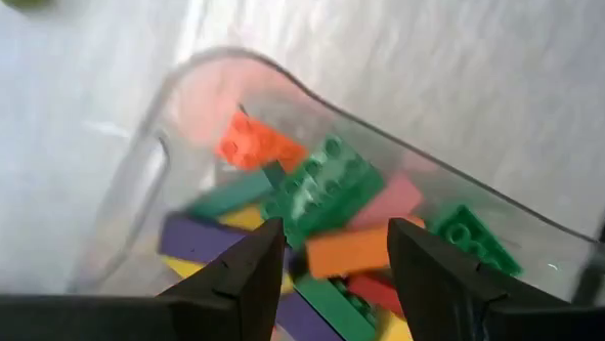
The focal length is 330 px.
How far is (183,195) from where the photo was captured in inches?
9.35

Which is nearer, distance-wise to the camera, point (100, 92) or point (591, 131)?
point (100, 92)

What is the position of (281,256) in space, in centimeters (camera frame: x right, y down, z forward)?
(-0.6, 2.5, 9.7)

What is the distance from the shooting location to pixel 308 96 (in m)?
0.24

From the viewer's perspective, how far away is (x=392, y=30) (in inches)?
9.39

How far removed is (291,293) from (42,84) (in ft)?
0.72

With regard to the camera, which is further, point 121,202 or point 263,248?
point 121,202

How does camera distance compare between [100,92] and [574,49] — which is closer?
[100,92]

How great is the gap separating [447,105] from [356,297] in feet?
0.50

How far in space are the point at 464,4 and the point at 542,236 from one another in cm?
18.9

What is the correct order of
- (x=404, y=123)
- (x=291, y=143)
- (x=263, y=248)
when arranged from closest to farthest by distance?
1. (x=263, y=248)
2. (x=291, y=143)
3. (x=404, y=123)

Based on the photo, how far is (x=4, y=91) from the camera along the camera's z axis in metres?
0.22

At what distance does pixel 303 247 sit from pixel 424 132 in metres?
0.13

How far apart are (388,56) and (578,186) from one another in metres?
0.18

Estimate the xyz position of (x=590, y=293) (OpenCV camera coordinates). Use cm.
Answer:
(23.8, 10.2, 27.4)

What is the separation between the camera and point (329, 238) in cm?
20.0

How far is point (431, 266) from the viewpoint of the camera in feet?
0.24

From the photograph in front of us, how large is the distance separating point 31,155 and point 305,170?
19.4 cm

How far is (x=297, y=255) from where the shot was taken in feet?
0.68

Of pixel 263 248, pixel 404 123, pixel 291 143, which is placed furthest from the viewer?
pixel 404 123

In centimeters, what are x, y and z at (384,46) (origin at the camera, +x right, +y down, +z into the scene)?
(5.8, -8.8, 23.9)

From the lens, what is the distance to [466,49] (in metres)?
0.24

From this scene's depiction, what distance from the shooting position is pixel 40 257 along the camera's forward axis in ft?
0.77
